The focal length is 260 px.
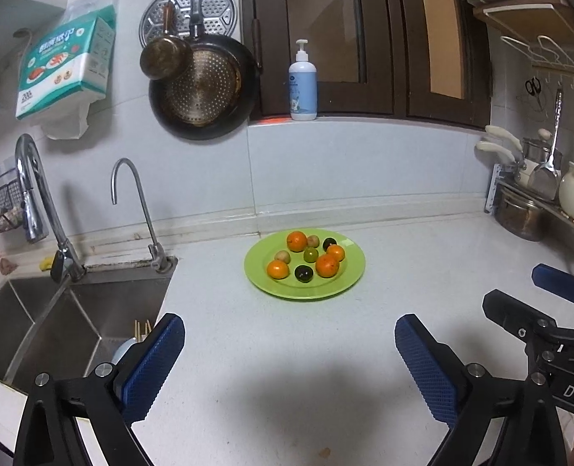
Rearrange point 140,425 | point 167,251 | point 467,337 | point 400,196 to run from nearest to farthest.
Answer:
1. point 140,425
2. point 467,337
3. point 167,251
4. point 400,196

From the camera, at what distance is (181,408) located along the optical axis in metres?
0.23

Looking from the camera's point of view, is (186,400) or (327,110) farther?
(327,110)

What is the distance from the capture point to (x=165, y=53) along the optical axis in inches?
12.68

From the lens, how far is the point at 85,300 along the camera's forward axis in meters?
0.49

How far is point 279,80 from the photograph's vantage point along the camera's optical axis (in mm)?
514

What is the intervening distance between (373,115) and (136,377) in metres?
0.67

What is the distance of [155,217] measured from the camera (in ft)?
1.84

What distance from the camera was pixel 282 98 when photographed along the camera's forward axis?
1.754 ft

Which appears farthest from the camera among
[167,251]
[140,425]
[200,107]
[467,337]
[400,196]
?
[400,196]

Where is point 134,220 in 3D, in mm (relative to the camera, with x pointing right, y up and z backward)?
(-376, 34, -556)

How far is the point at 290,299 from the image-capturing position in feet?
1.31

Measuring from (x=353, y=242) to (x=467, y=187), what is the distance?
1.476 feet

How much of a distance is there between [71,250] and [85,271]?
0.237 ft

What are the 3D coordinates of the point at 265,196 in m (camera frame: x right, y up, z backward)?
(-0.048, 0.083, -0.575)

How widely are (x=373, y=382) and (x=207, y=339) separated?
9.05 inches

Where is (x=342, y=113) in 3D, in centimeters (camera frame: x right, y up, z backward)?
(13.3, 28.9, -56.7)

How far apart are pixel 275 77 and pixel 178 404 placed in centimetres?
62.8

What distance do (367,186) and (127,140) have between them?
0.57 metres

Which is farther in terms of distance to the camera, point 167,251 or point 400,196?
point 400,196

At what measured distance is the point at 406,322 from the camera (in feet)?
0.32

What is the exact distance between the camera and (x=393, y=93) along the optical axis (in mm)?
550

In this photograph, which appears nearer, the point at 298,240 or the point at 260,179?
the point at 298,240
